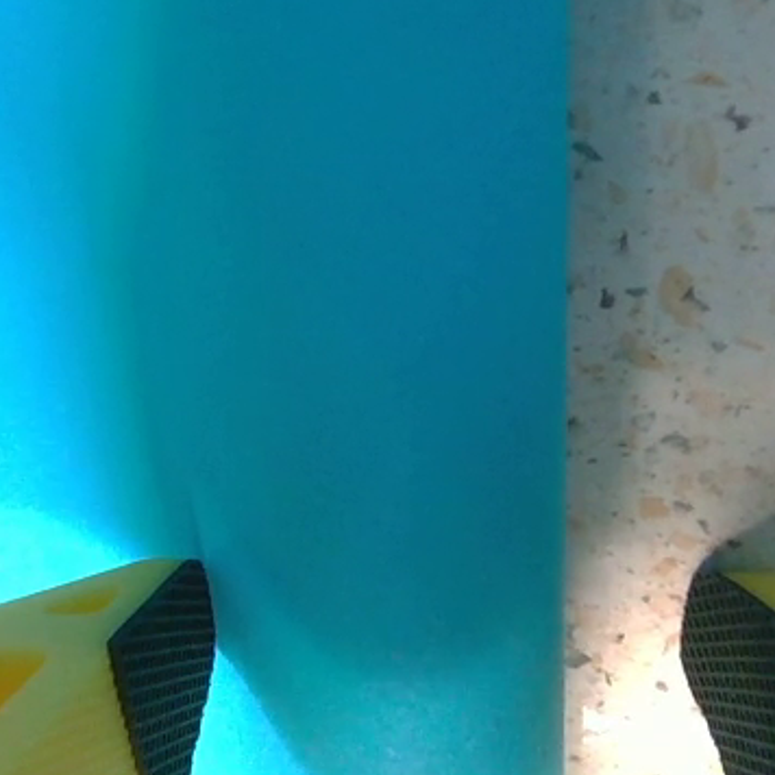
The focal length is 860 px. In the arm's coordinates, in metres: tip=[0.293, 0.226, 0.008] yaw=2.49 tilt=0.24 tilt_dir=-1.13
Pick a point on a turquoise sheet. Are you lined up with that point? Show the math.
Turquoise sheet: pixel (170, 53)
Spot straight below the gripper: (459, 601)
Offset right in the image ≈ -0.026 m
Offset up in the image ≈ 0.058 m
Image right, in the arm's axes = (cos(yaw), sin(yaw)) = (cos(2.49), sin(2.49)) = (-0.795, 0.606)
Image up, in the arm's axes = (-sin(yaw), cos(yaw)) = (-0.606, -0.795)
Move = offset right × image right + offset up × image up = -0.026 × (-0.795, 0.606) + 0.058 × (-0.606, -0.795) = (-0.014, -0.062) m
Target = tip + move = (0.293, 0.226) + (-0.014, -0.062) = (0.279, 0.164) m
Length of the move = √((-0.014)² + (-0.062)²) = 0.064 m
Lined up (within 0.02 m)? 0.064 ≥ 0.02, so no
